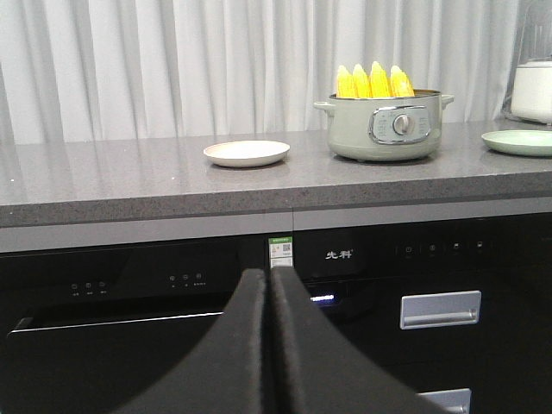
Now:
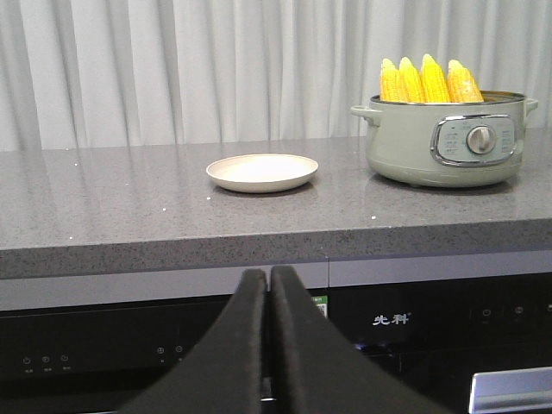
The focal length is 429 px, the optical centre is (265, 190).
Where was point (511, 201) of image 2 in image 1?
[425, 168]
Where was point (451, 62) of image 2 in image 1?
[393, 67]
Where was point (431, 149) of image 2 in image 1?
[369, 132]
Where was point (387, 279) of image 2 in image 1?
[335, 224]
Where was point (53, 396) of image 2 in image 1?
[93, 313]
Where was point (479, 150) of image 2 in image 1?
[402, 132]
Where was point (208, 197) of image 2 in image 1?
[205, 171]
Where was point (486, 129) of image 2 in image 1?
[406, 117]
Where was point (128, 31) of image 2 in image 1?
[136, 43]
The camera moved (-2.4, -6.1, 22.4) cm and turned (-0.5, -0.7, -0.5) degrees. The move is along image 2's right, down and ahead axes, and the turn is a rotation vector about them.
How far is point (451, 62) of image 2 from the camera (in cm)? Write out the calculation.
In image 1: (393, 67)
Lens distortion: small
With the camera's turn undone = (393, 67) rotated by (0.5, 0.7, 0.5) degrees = (400, 64)
Parallax in x = 400 - 451 = -51 px
Pixels from centre = 400 - 265 = 135 px
Depth = (focal length · move right - pixels from centre · move ahead) / parallax = (429 · (-2.4) - 135 · 22.4) / (-51) = (-1029.6 - 3024) / (-51) = -4053.6 / (-51) = 79.5 cm
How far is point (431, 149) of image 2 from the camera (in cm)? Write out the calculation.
In image 1: (369, 132)
Lens distortion: small
With the camera's turn undone = (369, 132) rotated by (0.5, 0.7, 0.5) degrees = (375, 129)
Parallax in x = 375 - 431 = -56 px
Pixels from centre = 375 - 265 = 110 px
Depth = (focal length · move right - pixels from centre · move ahead) / parallax = (429 · (-2.4) - 110 · 22.4) / (-56) = (-1029.6 - 2464) / (-56) = -3493.6 / (-56) = 62.4 cm
